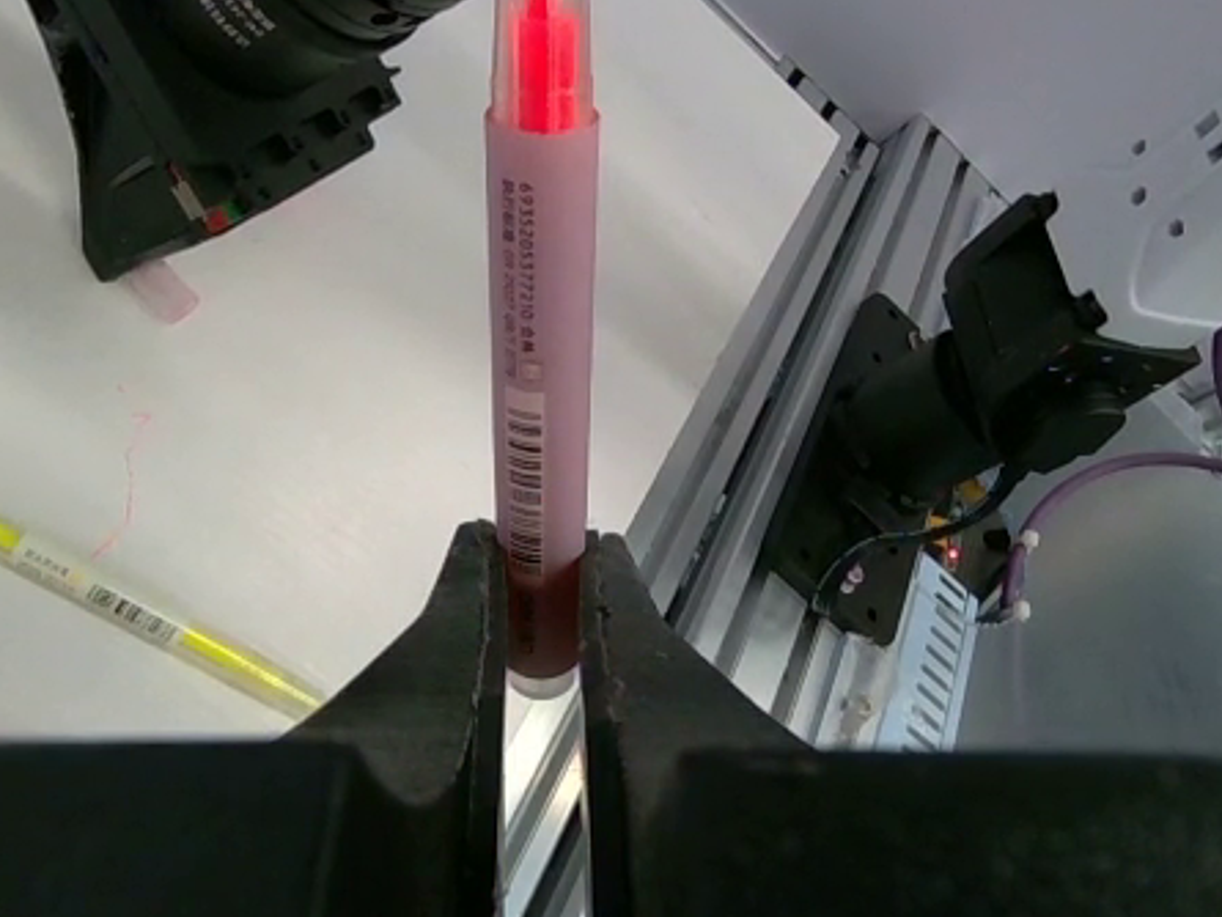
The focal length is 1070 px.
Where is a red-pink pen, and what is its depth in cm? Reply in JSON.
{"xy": [536, 248], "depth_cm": 10.5}
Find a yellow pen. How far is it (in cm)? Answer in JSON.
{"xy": [78, 580], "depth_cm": 28.3}
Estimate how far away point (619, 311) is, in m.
0.461
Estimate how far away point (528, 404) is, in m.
0.116
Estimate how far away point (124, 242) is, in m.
0.316
